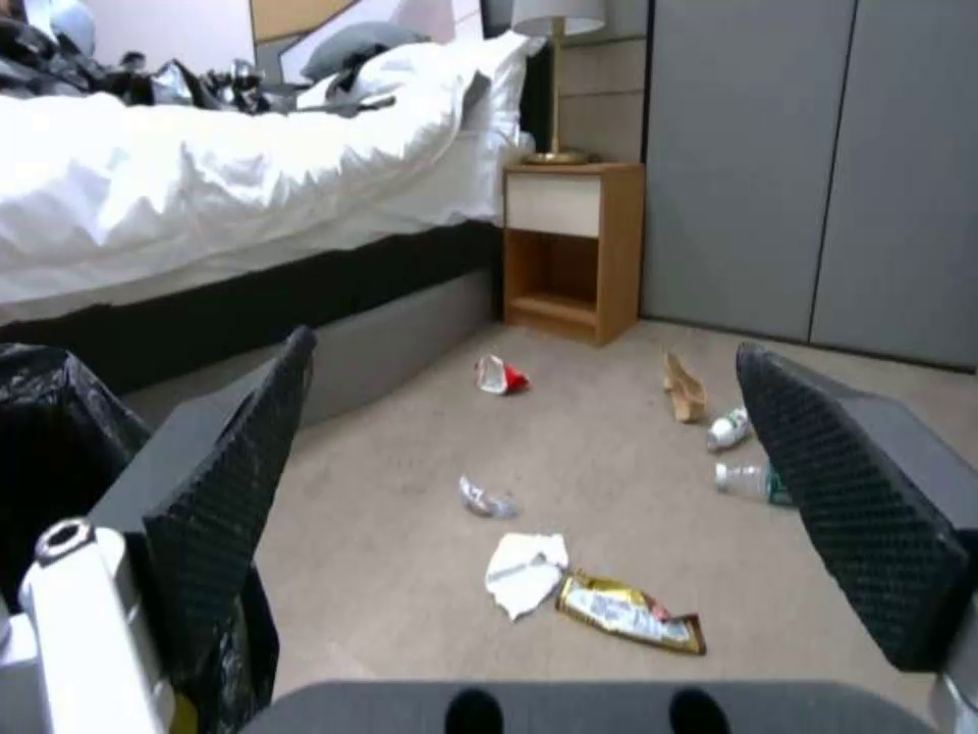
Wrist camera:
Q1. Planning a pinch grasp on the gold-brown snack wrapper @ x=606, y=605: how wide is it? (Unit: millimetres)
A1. 62 millimetres

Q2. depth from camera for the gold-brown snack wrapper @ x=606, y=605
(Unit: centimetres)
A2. 67.7 centimetres

